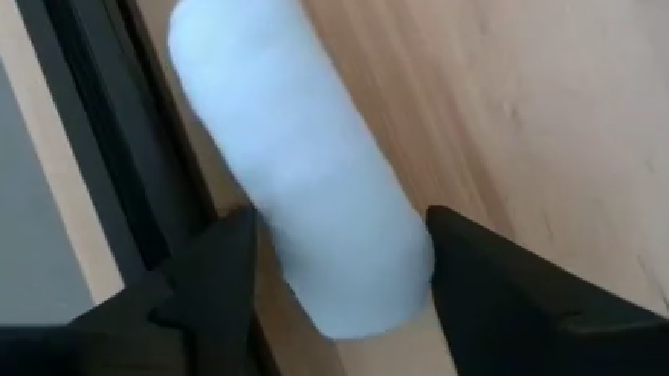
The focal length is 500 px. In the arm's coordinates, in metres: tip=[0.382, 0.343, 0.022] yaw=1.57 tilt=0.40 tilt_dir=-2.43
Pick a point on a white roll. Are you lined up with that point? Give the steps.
White roll: at (298, 214)
Spot straight below the gripper: (337, 232)
Error right in the picture ≈ -0.004 m
Error up in the picture ≈ 0.007 m
Picture right, in the arm's axes = (cos(yaw), sin(yaw)) = (cos(1.57), sin(1.57)) = (0.001, 1.000)
Picture up, in the arm's axes = (-sin(yaw), cos(yaw)) = (-1.000, 0.001)
Move = error right · picture right + error up · picture up = -0.004 · (0.001, 1.000) + 0.007 · (-1.000, 0.001) = (-0.007, -0.004) m
Target = tip + move = (0.382, 0.343) + (-0.007, -0.004) = (0.375, 0.339) m
Length of the move = √((-0.007)² + (-0.004)²) = 0.008 m
Lined up (within 0.02 m)? 0.008 < 0.02, so yes
